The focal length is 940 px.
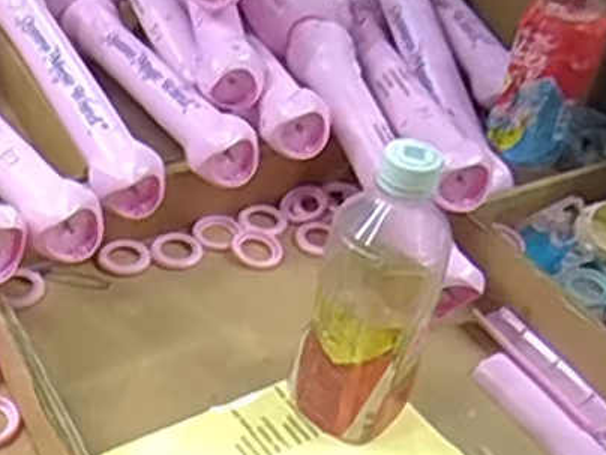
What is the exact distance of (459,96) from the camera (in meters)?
0.77

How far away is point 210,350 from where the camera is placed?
0.61 meters

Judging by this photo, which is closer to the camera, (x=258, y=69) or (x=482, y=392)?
(x=482, y=392)

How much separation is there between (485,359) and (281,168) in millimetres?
223

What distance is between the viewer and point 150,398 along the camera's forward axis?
1.882ft

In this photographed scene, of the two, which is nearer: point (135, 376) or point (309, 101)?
point (135, 376)

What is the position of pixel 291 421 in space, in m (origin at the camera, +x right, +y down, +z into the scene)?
(-0.007, 0.117, 0.567)

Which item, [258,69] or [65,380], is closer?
[65,380]

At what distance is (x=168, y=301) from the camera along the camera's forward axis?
634 millimetres

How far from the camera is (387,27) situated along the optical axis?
0.81m

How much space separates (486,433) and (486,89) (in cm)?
31.1

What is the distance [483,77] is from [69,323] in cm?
39.6

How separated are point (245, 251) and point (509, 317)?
7.53 inches

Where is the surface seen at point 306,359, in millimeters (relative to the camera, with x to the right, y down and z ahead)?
(2, 77, 552)

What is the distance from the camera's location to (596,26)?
0.69m

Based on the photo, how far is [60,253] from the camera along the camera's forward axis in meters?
0.57

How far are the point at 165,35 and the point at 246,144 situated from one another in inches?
6.81

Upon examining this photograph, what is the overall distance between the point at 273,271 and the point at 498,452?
0.650 feet

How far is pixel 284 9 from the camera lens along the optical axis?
749 millimetres

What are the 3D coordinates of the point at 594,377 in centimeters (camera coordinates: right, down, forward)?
(18.9, 9.8, 62.6)

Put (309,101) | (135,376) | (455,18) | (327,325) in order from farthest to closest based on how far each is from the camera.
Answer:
1. (455,18)
2. (309,101)
3. (135,376)
4. (327,325)

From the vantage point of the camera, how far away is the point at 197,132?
2.192 feet

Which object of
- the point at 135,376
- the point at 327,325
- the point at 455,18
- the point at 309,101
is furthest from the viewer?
the point at 455,18
